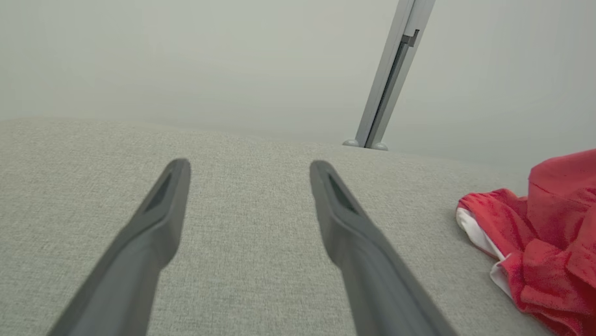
Looking at this photo, would you say pixel (37, 110) is nearer to the camera than the garment seen at (585, 248)? Yes or no? -> no
How far is pixel (103, 123) beyond pixel (225, 292) as seen from the camera? Tell me briefly. -> About 18.5 centimetres.
Do you think pixel (193, 46) or pixel (104, 126) is closer to the camera? Tell me briefly. -> Going with pixel (104, 126).
I want to know how far pixel (334, 154) is from the camera. Tell me briefly. -> Pixel (334, 154) sits about 42.8 centimetres away.
From pixel (334, 154), how far is the garment seen at (585, 248)? Tell me briefly. -> That's roughly 25.8 centimetres.
Does pixel (301, 62) lie beyond 30 centimetres of the camera? Yes or no? -> yes
